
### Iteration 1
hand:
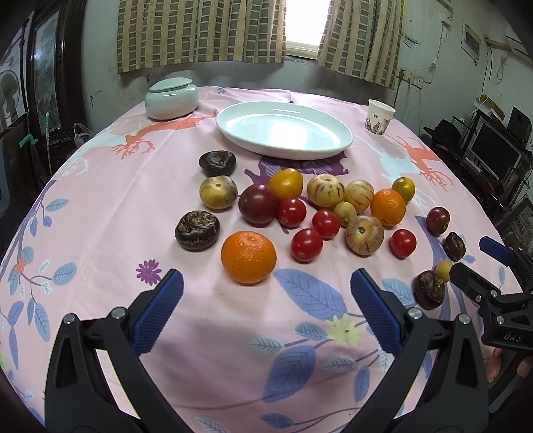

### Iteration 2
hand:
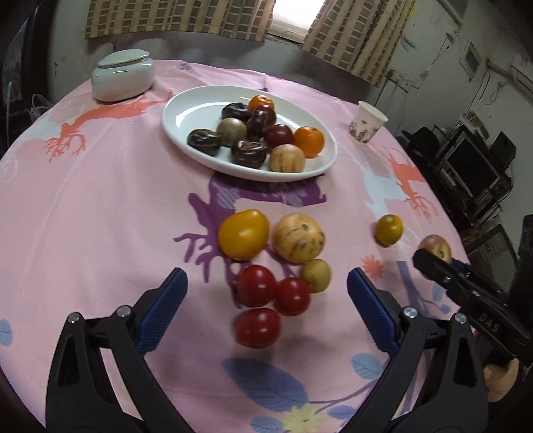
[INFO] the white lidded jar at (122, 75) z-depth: 22.9 cm
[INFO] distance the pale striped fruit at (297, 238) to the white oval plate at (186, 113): 24.2 cm
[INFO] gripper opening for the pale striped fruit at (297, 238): 4.4 cm
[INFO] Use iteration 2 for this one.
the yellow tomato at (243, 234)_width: 4.3 cm
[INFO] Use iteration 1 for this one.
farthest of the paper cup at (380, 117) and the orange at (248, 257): the paper cup
